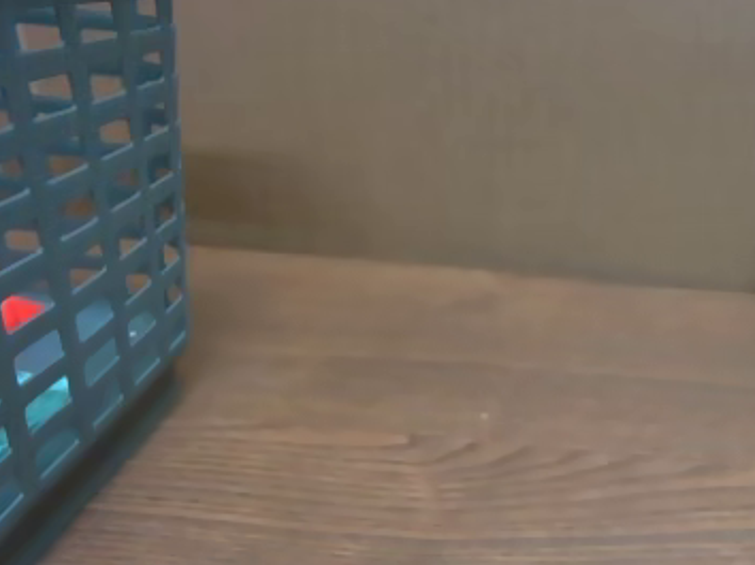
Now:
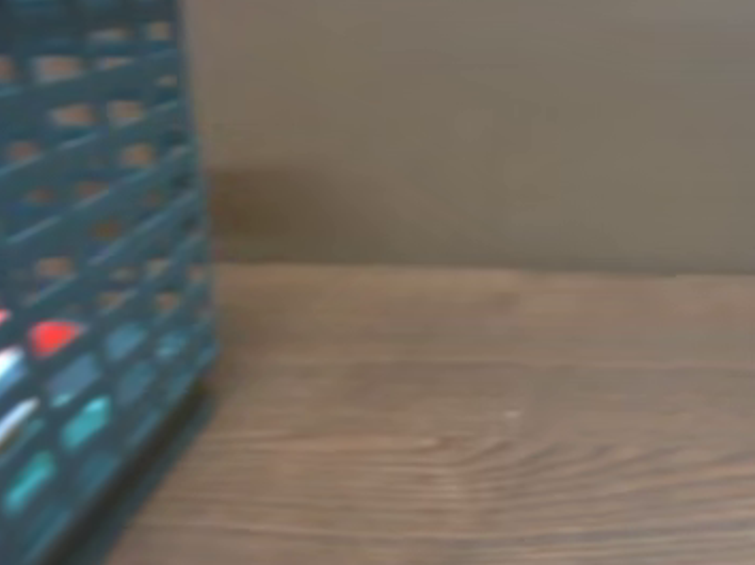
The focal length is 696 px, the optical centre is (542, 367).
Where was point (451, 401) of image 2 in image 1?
[422, 400]
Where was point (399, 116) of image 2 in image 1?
[386, 110]
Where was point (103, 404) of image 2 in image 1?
[67, 384]
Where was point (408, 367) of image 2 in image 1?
[381, 363]
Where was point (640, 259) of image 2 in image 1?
[618, 267]
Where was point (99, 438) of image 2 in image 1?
[60, 419]
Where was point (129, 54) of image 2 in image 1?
[115, 28]
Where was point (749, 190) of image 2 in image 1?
[729, 207]
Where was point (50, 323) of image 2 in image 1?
[16, 298]
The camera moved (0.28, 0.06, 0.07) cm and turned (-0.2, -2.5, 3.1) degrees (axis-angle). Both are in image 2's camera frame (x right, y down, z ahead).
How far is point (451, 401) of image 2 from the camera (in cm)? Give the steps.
Match in image 1: (422, 400)
Lens distortion: small
Without the rotation = (422, 400) rotated by (0.2, 2.5, -3.1) degrees = (455, 403)
Parallax in x = 455 - 451 = 4 px, too small to triangulate
Estimated depth ≈ 44.3 cm
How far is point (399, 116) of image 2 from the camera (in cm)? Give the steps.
Match in image 1: (386, 110)
Lens distortion: small
Without the rotation = (386, 110) rotated by (0.2, 2.5, -3.1) degrees = (404, 118)
Parallax in x = 404 - 399 = 5 px, too small to triangulate
Estimated depth ≈ 58.5 cm
